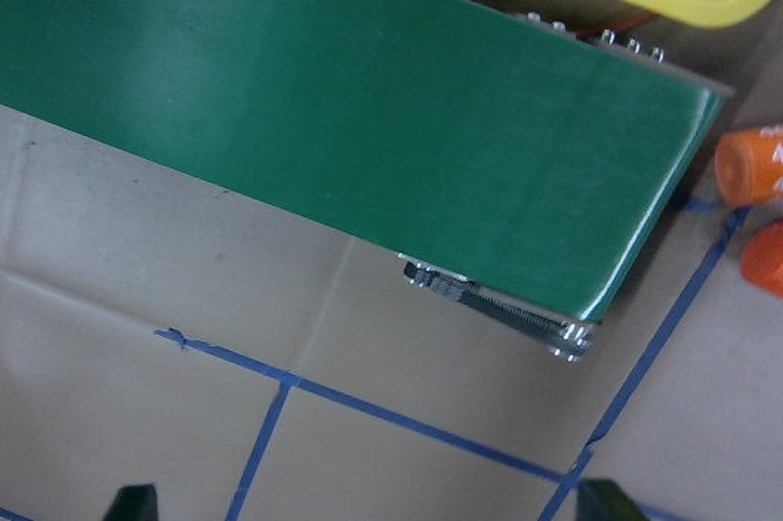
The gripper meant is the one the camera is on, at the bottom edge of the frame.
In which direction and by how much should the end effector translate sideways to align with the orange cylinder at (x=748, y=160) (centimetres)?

24.5 right

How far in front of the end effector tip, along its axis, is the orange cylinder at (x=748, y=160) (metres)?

0.258

